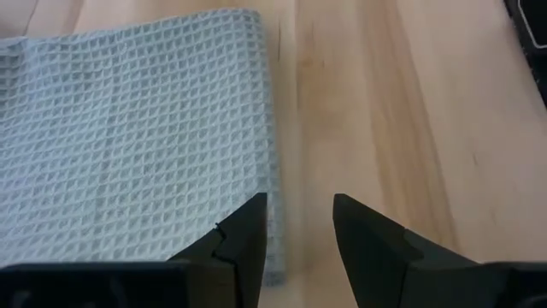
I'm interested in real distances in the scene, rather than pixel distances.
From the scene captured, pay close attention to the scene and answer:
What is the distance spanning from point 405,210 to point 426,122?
0.054 metres

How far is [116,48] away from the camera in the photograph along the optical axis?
18.0cm

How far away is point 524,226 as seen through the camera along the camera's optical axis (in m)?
0.136

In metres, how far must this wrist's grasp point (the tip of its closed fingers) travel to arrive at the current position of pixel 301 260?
0.047

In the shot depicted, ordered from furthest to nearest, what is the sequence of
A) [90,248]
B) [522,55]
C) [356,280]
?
[522,55]
[90,248]
[356,280]

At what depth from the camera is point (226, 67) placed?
17.0 centimetres

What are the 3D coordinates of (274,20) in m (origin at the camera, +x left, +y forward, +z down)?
(0.001, 0.202, -0.100)

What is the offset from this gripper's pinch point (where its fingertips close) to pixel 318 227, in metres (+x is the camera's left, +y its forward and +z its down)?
(-0.012, 0.037, 0.018)

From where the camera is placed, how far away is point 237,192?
5.70 inches

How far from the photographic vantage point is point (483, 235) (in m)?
0.137

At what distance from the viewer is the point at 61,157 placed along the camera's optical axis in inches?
6.64

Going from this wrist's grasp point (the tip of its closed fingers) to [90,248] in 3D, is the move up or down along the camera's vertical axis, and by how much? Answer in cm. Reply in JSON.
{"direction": "down", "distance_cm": 3.0}

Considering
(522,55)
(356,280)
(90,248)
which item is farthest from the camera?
(522,55)

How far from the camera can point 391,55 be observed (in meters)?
0.180

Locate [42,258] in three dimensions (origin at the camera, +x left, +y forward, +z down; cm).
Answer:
(12.7, 14.8, 5.5)

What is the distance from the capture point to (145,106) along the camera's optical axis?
0.173m

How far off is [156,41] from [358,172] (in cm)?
14.9

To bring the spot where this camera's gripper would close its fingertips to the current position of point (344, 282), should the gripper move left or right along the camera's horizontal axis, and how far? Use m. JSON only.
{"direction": "right", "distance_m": 0.024}

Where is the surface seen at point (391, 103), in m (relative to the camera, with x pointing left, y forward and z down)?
(-0.070, 0.168, -0.033)

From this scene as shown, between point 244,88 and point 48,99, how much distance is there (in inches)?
5.51

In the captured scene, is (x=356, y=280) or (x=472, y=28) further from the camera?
(x=472, y=28)

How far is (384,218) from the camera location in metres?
0.081

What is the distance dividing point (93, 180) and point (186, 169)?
0.191 feet

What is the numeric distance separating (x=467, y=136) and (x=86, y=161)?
223 millimetres

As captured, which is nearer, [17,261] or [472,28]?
[17,261]

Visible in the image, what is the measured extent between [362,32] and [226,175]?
13.5 cm
